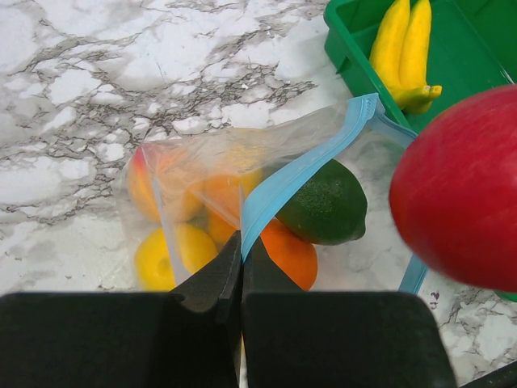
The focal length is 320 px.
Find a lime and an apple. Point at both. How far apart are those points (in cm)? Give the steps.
Lime: pixel (324, 204), depth ≈ 22.2 cm
Apple: pixel (460, 194), depth ≈ 10.1 cm
Gap in the image plane ≈ 2.1 cm
Depth gap = 22.2 − 10.1 = 12.1 cm
Distance = √(gap in the image plane² + depth gap²) = √(2.1² + 12.1²) = 12.3 cm
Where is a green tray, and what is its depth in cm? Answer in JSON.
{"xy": [347, 40], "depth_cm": 34.5}
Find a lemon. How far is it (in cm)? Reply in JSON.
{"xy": [166, 254], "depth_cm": 29.3}
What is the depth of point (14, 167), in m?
0.34
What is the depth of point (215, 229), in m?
0.28
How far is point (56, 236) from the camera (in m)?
0.33
